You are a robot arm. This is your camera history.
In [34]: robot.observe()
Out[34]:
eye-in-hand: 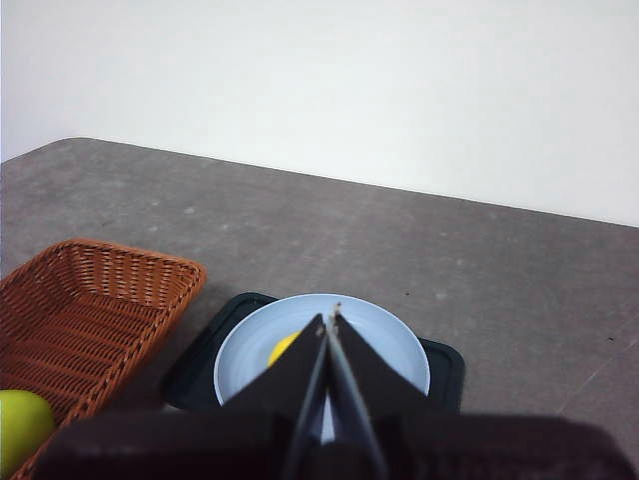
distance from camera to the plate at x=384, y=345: 463 millimeters.
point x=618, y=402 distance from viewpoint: 428 millimeters.
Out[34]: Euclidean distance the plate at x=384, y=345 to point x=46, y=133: 945 millimeters.
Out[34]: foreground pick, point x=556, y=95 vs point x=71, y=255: Point x=71, y=255.
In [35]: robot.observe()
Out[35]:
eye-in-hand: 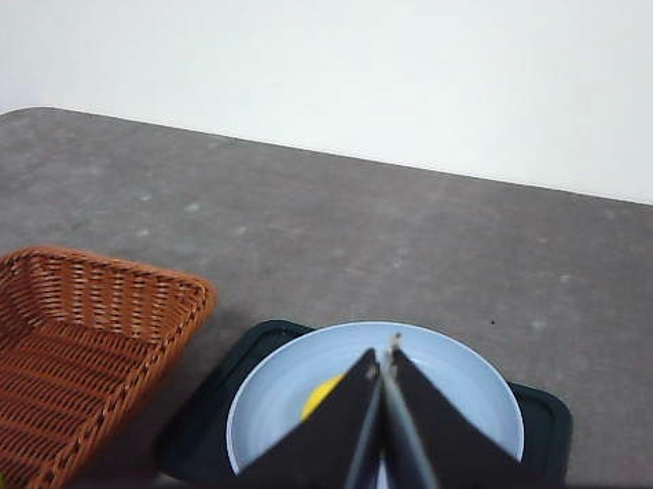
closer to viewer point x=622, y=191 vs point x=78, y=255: Point x=78, y=255.
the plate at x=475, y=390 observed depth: 452 millimeters.
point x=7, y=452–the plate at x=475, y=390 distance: 324 millimeters.
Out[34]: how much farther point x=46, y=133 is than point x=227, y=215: 301 millimeters.
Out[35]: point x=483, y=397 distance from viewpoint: 445 millimeters.
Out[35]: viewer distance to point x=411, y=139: 807 millimeters.
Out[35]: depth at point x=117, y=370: 501 millimeters.
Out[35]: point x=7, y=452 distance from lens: 436 millimeters.
